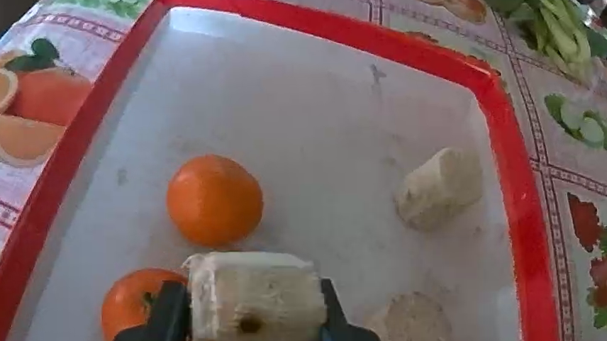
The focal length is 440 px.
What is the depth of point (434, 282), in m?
0.170
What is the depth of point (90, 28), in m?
0.229
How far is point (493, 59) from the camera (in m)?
0.282
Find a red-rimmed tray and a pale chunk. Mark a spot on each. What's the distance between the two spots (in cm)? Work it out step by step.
Red-rimmed tray: pixel (520, 146), depth ≈ 18.6 cm
Pale chunk: pixel (251, 312), depth ≈ 9.7 cm
Difference in the image plane ≈ 14.4 cm
Depth difference = 18.6 − 9.7 = 8.9 cm
Straight-line distance = √(difference in the image plane² + depth difference²) = √(14.4² + 8.9²) = 16.9 cm
